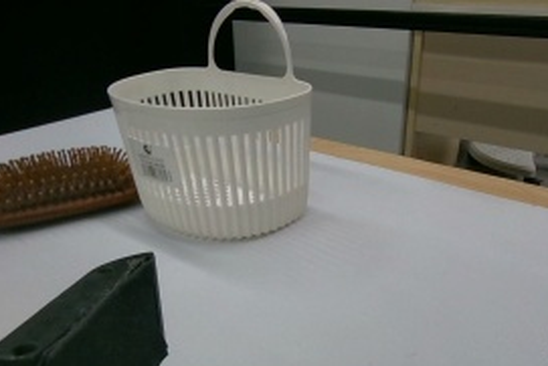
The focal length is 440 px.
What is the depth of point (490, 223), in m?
0.351
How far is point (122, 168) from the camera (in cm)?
39.9
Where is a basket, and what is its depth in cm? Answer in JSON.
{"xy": [217, 160], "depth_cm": 29.4}
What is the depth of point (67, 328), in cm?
6.4
